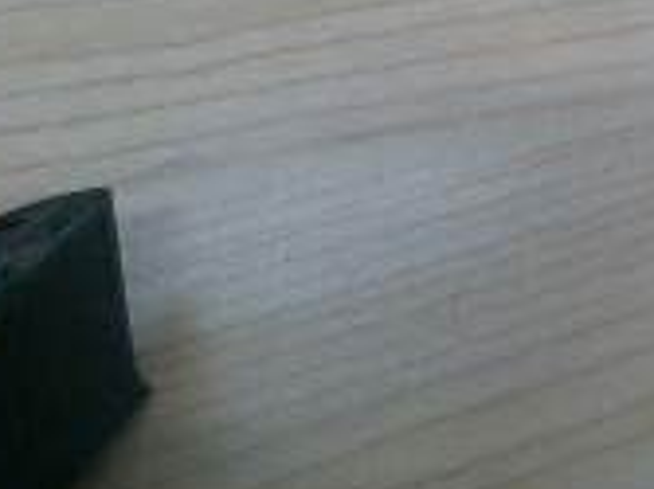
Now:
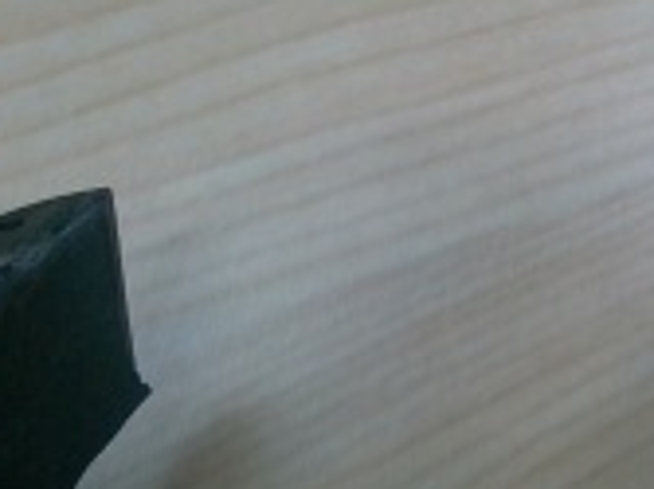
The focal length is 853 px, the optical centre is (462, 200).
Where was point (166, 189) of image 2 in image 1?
[473, 0]
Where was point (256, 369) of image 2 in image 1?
[559, 191]
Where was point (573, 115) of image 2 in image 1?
out of view
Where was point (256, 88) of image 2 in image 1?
out of view
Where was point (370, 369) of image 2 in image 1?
out of view
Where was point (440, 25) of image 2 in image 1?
out of view
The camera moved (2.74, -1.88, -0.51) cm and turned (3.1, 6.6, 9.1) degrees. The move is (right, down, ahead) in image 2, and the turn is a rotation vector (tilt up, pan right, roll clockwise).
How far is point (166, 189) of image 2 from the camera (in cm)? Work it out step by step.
In image 1: (473, 0)
Lens distortion: small
With the camera's turn undone = (473, 0) rotated by (-3.1, -6.6, -9.1) degrees = (347, 55)
Shift in x = 347 − 166 = 181 px
Pixels from centre = 347 − 462 = -115 px
Depth = (focal length × move right − pixels from centre × move ahead) ÷ shift = (853 × 2.74 − (-115) × (-0.51)) ÷ 181 = (2337.22 − 58.65) ÷ 181 = 2278.57 ÷ 181 = 12.6 cm
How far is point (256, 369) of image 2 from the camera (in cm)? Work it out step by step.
In image 1: (559, 191)
Lens distortion: small
With the camera's turn undone = (559, 191) rotated by (-3.1, -6.6, -9.1) degrees = (462, 230)
Shift in x = 462 − 256 = 206 px
Pixels from centre = 462 − 462 = 0 px
Depth = (focal length × move right − pixels from centre × move ahead) ÷ shift = (853 × 2.74 − 0 × (-0.51)) ÷ 206 = (2337.22 − 0) ÷ 206 = 2337.22 ÷ 206 = 11.3 cm
